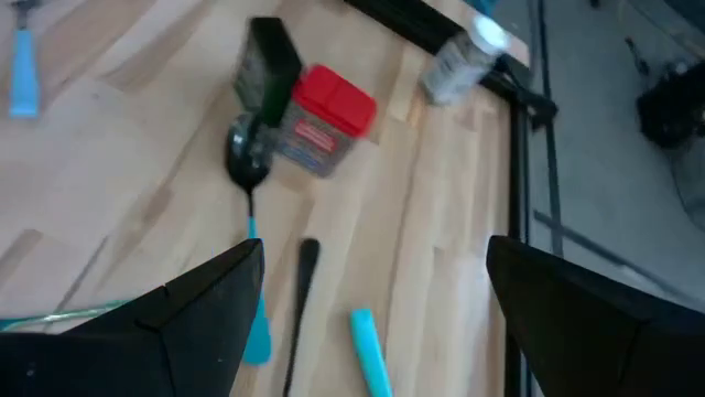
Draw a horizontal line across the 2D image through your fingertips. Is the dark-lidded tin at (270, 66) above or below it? Above.
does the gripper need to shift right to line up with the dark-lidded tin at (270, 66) No
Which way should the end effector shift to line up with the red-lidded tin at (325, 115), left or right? left
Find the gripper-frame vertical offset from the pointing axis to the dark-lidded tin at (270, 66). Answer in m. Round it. Up: 0.05 m.
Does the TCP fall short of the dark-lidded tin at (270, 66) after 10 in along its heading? No
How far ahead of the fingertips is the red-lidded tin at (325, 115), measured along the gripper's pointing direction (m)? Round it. Approx. 0.19 m.
